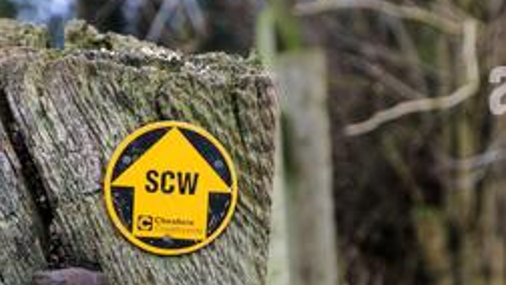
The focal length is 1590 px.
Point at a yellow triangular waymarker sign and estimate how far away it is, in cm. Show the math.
Position in the image: (171, 187)
Edges: (137, 243), (205, 133)
Apparent size = sqrt((205 - 137)**2 + (243 - 133)**2) = 129 px
Real size ~ 7.5 cm
Distance from the camera = focal length * real size / apparent size = 1590 * 7.5 / 129 = 92.4 cm
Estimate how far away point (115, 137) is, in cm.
90.5
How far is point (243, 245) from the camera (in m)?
0.934
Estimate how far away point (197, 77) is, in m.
0.912
